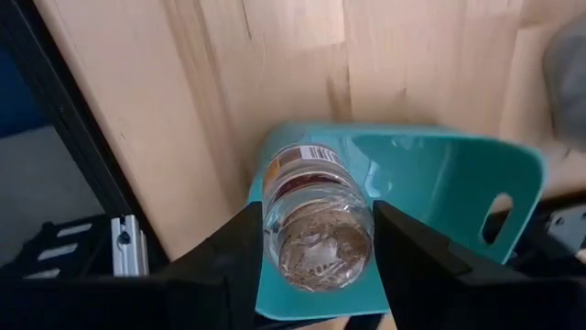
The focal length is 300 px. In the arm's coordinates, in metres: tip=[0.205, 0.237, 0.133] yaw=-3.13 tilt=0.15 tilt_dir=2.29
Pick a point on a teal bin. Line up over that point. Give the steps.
Teal bin: at (438, 170)
Where the gripper would land: (319, 216)
Offset right in the picture ≈ 0.143 m
Offset up in the picture ≈ -0.066 m (as if seen from straight overhead; perspective puts the point's pixel above the landing spot)
Picture right, in the arm's axes = (cos(yaw), sin(yaw)) = (cos(-3.13), sin(-3.13)) = (-1.000, -0.012)
Picture up, in the arm's axes = (-sin(yaw), cos(yaw)) = (0.012, -1.000)
Move = offset right · picture right + offset up · picture up = 0.143 · (-1.000, -0.012) + (-0.066) · (0.012, -1.000) = (-0.144, 0.064) m
Target = tip + move = (0.205, 0.237) + (-0.144, 0.064) = (0.061, 0.301) m
Length of the move = √((-0.144)² + 0.064²) = 0.158 m
Lined up already (within 0.02 m)? 0.158 ≥ 0.02, so no
